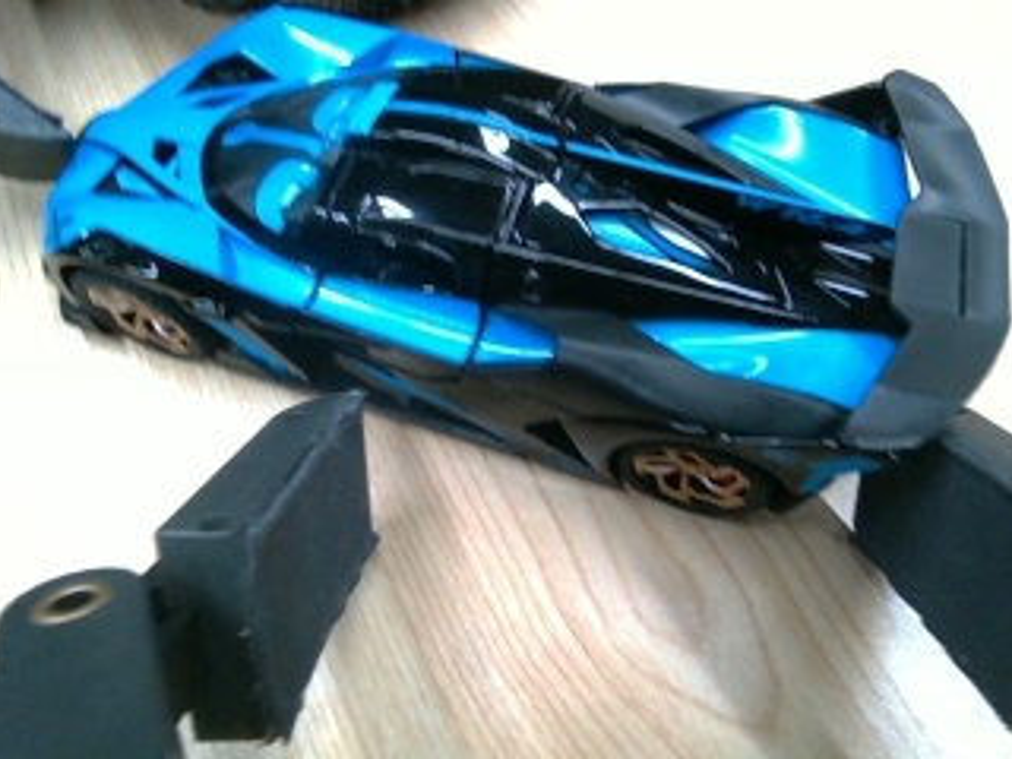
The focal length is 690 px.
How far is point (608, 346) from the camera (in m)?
0.078
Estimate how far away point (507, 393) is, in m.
0.084
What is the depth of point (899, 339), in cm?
7.6
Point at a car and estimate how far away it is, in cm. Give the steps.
Position in the image: (659, 279)
Edges: (49, 212), (1008, 315)
Size in pixels = sqrt((1008 - 49)^2 + (315 - 212)^2) = 965 px
True size: about 12.1 cm
Distance from the camera = focal length * true size / size in pixels = 690 * 12.1 / 965 = 8.7 cm
